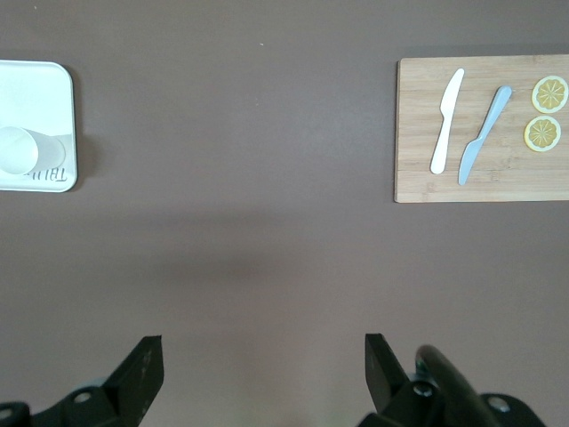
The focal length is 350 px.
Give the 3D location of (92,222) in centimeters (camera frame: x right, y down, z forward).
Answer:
(-35.8, 1.5, 62.9)

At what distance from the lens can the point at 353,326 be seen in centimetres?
64.6

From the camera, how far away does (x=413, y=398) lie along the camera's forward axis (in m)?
0.100

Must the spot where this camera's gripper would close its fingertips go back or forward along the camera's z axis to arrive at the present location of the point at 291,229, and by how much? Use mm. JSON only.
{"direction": "forward", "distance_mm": 457}

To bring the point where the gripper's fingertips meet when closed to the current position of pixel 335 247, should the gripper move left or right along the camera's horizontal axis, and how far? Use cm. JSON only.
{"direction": "right", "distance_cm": 10.0}

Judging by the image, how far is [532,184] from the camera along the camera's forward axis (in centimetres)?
58.9

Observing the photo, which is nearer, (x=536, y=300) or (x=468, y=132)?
(x=468, y=132)

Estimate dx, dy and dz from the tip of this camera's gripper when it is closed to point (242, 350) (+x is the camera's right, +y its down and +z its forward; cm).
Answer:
(-7.4, 20.0, 49.5)

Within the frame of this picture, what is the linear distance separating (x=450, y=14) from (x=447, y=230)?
0.363m

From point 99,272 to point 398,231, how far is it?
0.560 m

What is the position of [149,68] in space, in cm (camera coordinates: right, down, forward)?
(-23.4, -25.0, 58.6)

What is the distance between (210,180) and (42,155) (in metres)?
0.268

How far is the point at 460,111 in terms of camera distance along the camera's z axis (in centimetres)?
57.2

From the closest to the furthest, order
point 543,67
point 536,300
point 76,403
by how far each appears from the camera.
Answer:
point 76,403 → point 543,67 → point 536,300

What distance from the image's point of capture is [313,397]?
0.670 m

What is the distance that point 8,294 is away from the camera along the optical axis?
0.653m

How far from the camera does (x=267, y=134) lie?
59.8 cm

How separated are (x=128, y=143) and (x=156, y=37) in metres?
0.186

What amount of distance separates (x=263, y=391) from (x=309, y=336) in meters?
0.148

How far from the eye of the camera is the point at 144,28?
57.6 cm

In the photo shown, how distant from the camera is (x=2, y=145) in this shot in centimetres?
54.4

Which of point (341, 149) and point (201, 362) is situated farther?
point (201, 362)

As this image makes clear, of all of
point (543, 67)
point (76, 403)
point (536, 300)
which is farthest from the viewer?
point (536, 300)

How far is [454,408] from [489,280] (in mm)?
626

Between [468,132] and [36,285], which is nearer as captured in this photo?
[468,132]

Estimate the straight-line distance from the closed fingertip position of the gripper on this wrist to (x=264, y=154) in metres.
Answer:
0.470

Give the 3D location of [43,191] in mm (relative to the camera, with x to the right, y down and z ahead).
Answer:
(-444, -42, 622)
